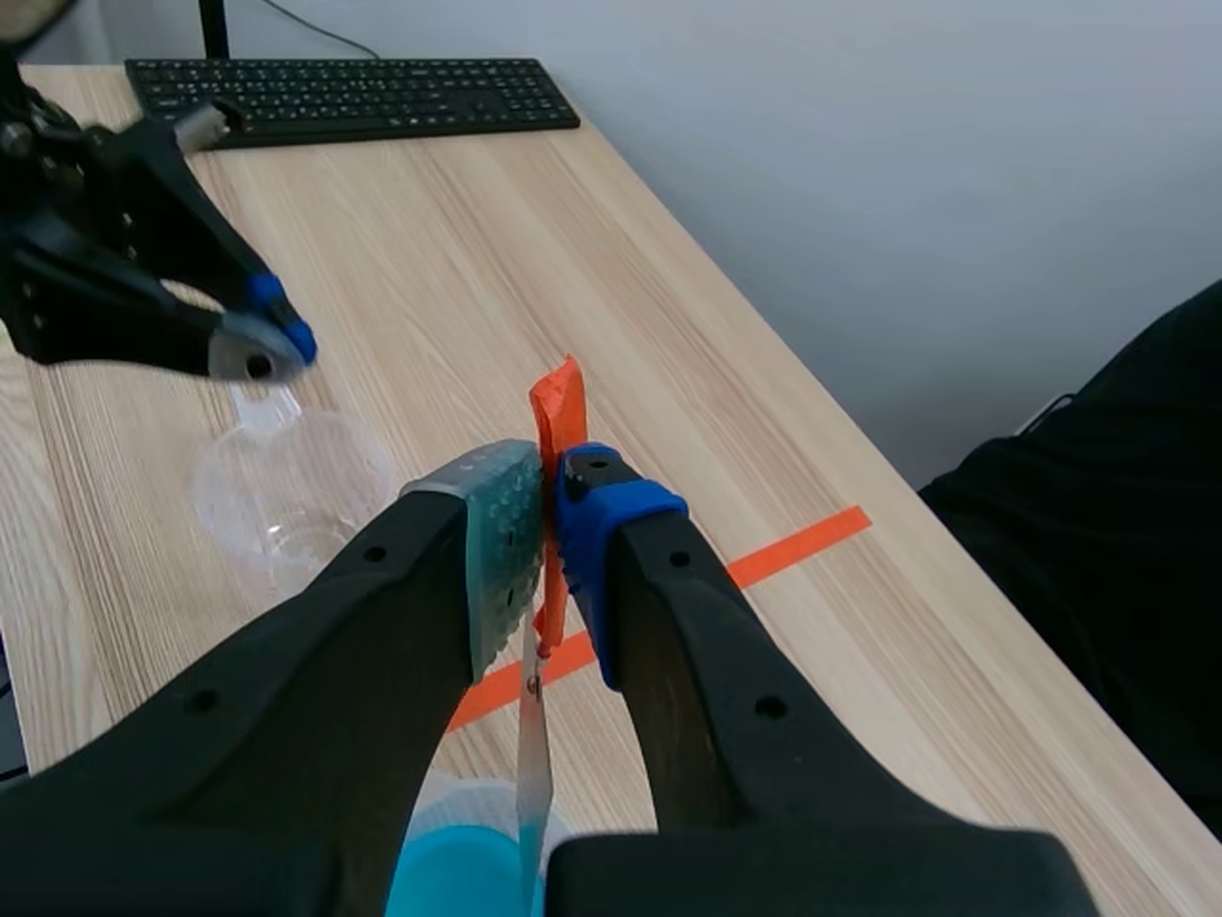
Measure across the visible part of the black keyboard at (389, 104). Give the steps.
True size ≈ 40.6 cm
Edges: (142, 104), (568, 104)
Apparent size = 568 - 142 = 426 px
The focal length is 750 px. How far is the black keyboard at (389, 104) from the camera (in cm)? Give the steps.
Distance = focal length * true size / apparent size = 750 * 40.6 / 426 = 71.5 cm
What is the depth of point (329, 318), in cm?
55.2
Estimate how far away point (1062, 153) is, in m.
0.828
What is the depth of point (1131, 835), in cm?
48.4
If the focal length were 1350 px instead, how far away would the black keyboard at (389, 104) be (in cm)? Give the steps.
Distance = focal length * true size / apparent size = 1350 * 40.6 / 426 = 128.7 cm
